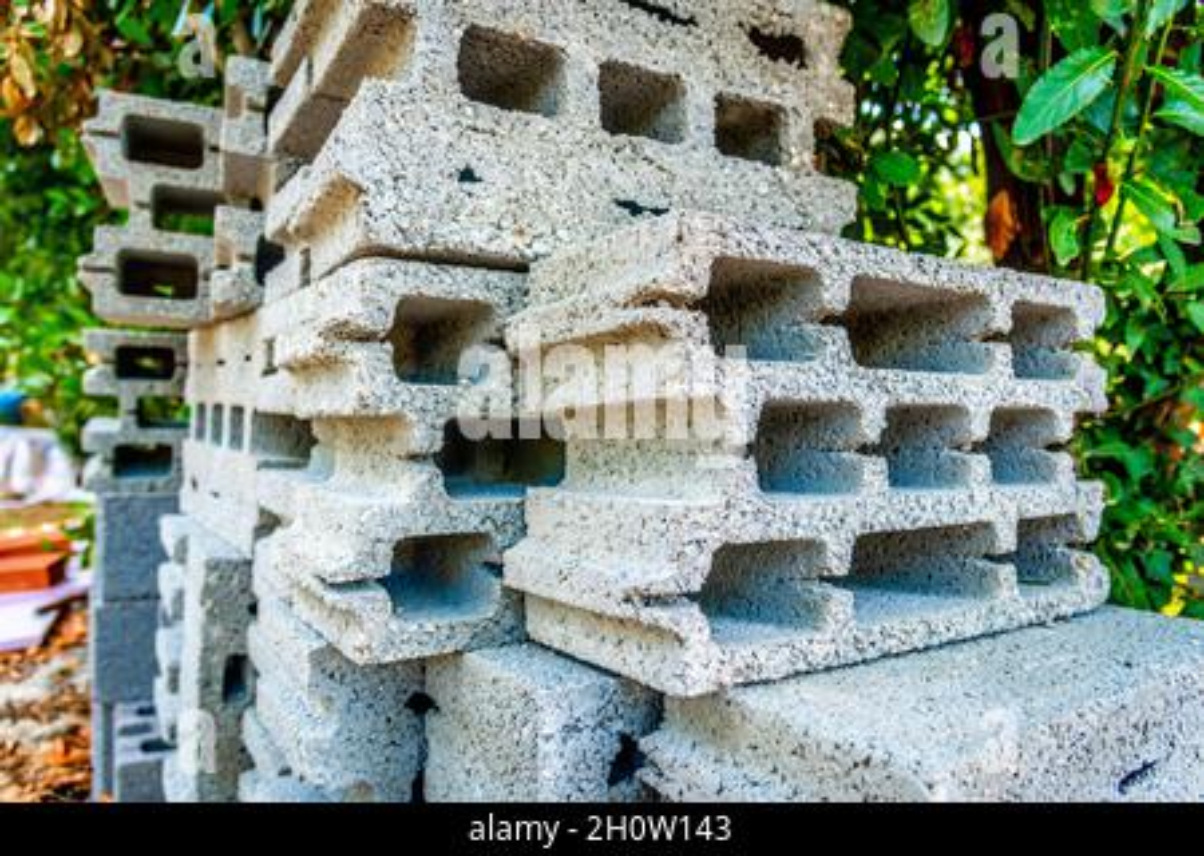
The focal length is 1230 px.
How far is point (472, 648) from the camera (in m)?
1.127
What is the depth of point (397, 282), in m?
1.096
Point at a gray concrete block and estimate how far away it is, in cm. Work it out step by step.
Location: (533, 728)
Edge pixels: (429, 723), (648, 731)
Size in pixels = √((648 - 429)² + (731 - 723)²) = 219 px
Physical size ≈ 18.8 cm
Depth = focal length × physical size / size in pixels = 1230 × 18.8 / 219 = 105.6 cm
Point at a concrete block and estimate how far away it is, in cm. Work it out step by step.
Location: (806, 456)
Edge pixels: (528, 498), (1100, 402)
Size in pixels = √((1100 - 528)² + (498 - 402)²) = 580 px
Physical size ≈ 51.5 cm
Depth = focal length × physical size / size in pixels = 1230 × 51.5 / 580 = 109.2 cm
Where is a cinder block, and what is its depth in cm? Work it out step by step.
Location: (212, 672)
Edge pixels: (204, 801), (218, 539)
Size in pixels = √((218 - 204)² + (801 - 539)²) = 262 px
Physical size ≈ 31.9 cm
Depth = focal length × physical size / size in pixels = 1230 × 31.9 / 262 = 149.8 cm
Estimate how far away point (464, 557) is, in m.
1.191
